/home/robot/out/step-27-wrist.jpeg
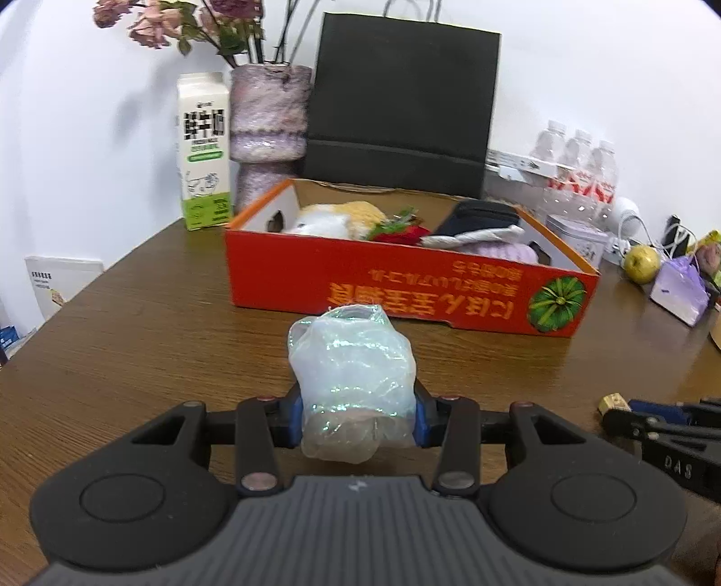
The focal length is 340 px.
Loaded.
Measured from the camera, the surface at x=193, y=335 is 9.6in away.
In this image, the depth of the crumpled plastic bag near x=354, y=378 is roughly 4.6in.
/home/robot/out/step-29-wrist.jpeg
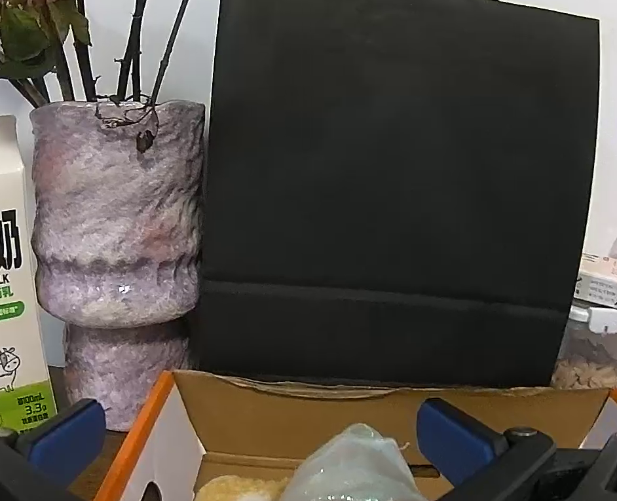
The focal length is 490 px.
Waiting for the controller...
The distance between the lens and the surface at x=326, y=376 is 12.5in.
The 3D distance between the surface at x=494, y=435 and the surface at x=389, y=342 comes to 8.4in.
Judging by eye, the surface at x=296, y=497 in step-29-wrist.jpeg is 6.5in from the camera.
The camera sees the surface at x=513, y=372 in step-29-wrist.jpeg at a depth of 12.5in.
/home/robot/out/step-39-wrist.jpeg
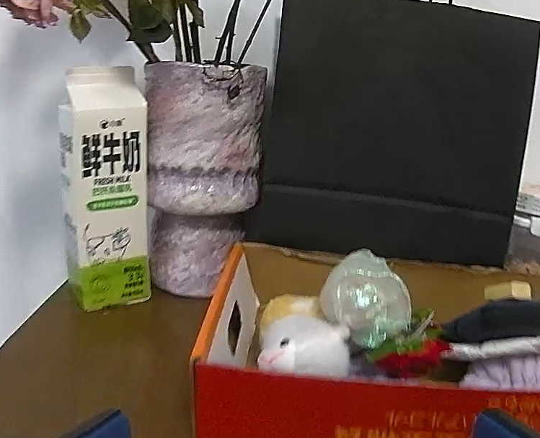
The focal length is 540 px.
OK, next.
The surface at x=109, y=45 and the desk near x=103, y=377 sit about 15.8in from each other.
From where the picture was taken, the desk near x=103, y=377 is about 15.8in away.
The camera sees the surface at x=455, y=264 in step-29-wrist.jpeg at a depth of 12.0in.
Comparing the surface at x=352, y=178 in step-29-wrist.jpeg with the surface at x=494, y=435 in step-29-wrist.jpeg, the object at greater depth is the surface at x=352, y=178 in step-29-wrist.jpeg.
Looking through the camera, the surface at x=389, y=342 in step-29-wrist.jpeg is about 12.4in away.
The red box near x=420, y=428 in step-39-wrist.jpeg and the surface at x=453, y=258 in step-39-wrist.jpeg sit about 10.0in from each other.
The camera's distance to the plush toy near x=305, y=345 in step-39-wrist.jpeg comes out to 13.8in.
